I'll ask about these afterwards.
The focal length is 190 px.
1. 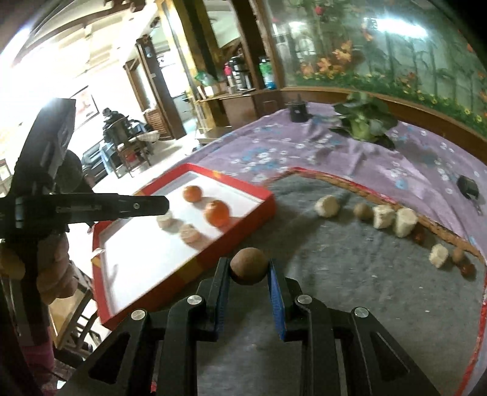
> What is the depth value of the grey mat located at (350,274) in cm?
about 16.4 cm
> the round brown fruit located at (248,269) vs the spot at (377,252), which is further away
the spot at (377,252)
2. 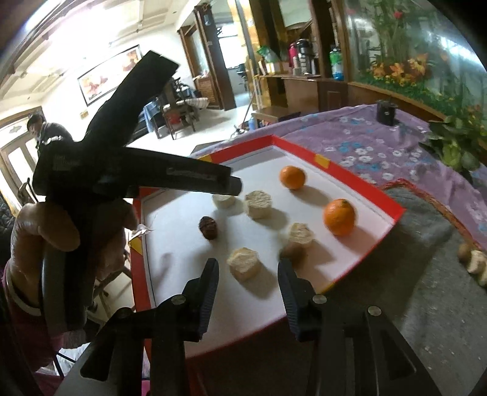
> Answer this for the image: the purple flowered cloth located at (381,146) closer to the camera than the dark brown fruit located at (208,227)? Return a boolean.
false
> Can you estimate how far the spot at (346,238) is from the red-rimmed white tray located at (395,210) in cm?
about 6.8 cm
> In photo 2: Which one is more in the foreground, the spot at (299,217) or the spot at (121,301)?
the spot at (299,217)
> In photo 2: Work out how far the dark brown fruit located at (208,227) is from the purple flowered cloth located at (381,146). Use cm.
about 36.2 cm
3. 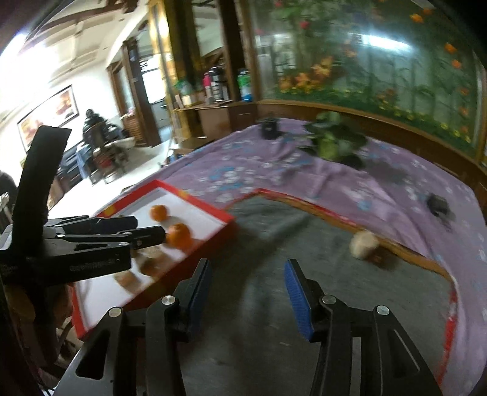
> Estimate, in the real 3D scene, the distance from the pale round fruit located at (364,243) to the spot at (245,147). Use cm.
about 42.0 cm
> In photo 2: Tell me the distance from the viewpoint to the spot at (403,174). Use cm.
about 22.3 cm
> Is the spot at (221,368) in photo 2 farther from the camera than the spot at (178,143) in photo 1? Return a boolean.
false
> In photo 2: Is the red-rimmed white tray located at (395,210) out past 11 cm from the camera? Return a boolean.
true
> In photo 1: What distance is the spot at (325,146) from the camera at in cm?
about 36.1 cm
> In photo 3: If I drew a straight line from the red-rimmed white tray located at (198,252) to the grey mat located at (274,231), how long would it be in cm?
about 10.7 cm
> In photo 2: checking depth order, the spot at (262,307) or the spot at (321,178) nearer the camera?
the spot at (262,307)
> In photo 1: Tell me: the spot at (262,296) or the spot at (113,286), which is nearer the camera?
the spot at (262,296)
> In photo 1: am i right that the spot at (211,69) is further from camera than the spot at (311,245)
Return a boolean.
true
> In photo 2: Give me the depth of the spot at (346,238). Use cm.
about 16.5 cm
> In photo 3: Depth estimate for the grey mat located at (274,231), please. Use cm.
about 25.7 cm
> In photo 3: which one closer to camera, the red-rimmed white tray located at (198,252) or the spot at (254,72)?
the red-rimmed white tray located at (198,252)
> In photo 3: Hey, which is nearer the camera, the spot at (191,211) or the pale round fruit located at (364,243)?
the pale round fruit located at (364,243)
